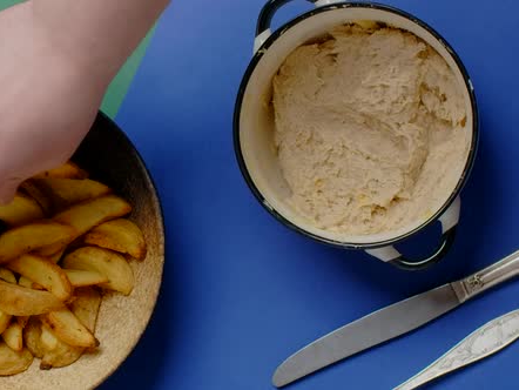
Input: How far is the pot handle located at column 437, row 254 from me, looking through this camera?
Output: approx. 0.914 m
